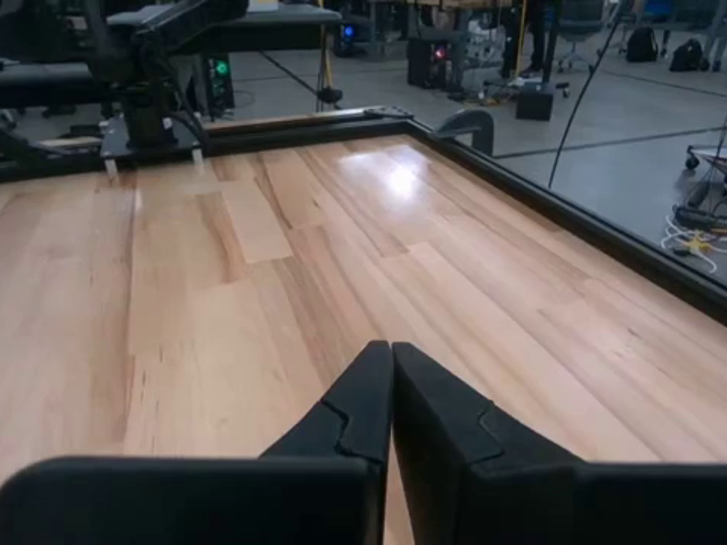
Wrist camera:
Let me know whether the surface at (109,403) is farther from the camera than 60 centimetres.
No
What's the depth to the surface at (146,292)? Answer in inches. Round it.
15 inches
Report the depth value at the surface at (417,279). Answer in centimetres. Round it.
41 centimetres
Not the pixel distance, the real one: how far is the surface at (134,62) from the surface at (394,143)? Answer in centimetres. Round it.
37 centimetres
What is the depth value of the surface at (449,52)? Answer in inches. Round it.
160 inches
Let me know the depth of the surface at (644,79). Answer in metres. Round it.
4.53 metres
